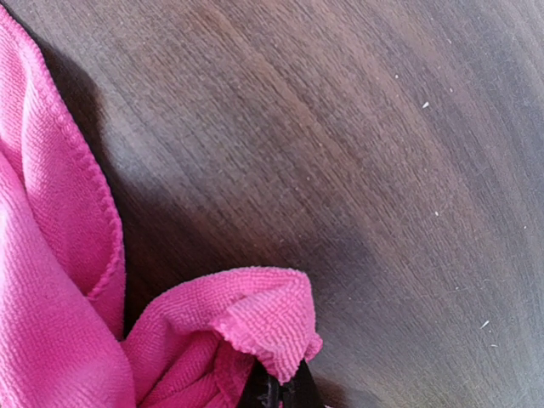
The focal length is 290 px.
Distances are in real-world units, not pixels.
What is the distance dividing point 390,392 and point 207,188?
123mm

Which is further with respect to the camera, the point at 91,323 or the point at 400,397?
the point at 400,397

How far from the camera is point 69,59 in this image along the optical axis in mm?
73

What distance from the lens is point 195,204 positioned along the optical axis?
8.6cm

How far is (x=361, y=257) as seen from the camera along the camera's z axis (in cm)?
9.3

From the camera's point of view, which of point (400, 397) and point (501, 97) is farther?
point (400, 397)

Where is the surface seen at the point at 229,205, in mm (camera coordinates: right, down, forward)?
(-14, 1, 87)

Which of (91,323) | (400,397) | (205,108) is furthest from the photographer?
(400,397)

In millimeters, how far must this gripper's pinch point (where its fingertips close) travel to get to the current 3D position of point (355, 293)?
35

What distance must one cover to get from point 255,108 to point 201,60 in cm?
2.2

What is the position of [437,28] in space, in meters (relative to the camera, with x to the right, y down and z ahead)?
(0.057, -0.061, 0.078)

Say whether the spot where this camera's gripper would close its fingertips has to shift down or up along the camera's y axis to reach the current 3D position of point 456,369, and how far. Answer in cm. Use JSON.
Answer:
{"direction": "down", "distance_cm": 3.1}

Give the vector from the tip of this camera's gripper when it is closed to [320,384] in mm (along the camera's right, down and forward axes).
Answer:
(17, 22, 12)

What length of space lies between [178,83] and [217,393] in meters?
0.101

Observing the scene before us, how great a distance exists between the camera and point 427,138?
0.282 ft

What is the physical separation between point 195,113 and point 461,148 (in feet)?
0.296

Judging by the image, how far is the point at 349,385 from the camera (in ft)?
0.346

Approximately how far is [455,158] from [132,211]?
0.111 meters

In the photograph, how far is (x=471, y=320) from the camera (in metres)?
0.104

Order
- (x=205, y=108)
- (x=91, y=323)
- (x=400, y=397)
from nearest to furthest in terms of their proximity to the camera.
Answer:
(x=91, y=323) < (x=205, y=108) < (x=400, y=397)

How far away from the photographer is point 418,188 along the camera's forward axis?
89 millimetres

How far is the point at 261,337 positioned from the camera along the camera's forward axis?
0.066 meters

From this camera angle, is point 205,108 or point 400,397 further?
point 400,397

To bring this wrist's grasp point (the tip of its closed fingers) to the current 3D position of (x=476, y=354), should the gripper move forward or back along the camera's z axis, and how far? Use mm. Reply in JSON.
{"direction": "forward", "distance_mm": 17}

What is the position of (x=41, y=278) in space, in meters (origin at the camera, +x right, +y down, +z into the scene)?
(-0.054, 0.018, 0.050)

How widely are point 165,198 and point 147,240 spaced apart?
16mm

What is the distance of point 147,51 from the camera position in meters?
0.075
